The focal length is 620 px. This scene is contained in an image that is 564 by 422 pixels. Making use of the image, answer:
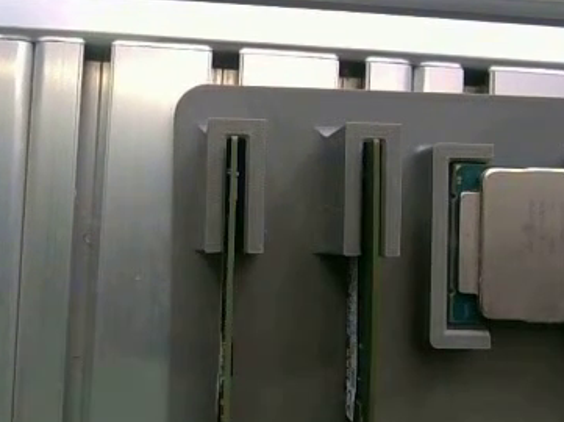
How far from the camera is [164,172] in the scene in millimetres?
185

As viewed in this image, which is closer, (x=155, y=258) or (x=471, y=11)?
(x=155, y=258)

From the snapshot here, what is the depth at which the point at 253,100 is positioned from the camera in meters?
0.19

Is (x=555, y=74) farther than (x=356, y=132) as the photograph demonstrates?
Yes

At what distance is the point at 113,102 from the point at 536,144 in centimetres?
13.0

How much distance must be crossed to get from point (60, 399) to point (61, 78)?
0.10 m

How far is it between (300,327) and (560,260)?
0.07 meters

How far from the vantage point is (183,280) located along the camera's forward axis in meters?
0.18

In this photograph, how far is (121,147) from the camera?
184mm

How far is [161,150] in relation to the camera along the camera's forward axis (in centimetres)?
18.6

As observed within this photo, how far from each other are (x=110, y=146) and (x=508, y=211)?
117 mm

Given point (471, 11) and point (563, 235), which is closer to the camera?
point (563, 235)

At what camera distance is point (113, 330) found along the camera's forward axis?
0.18m

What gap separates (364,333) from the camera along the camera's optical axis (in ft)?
0.55

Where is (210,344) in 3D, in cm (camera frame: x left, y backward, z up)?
(2.2, -18.1, -4.0)

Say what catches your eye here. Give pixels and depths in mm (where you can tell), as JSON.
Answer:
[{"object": "square processor", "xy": [547, 246], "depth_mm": 183}, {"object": "ram", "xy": [230, 297]}]

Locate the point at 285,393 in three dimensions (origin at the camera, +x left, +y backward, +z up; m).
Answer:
(-0.001, -0.181, -0.053)

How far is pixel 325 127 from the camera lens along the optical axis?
189 mm
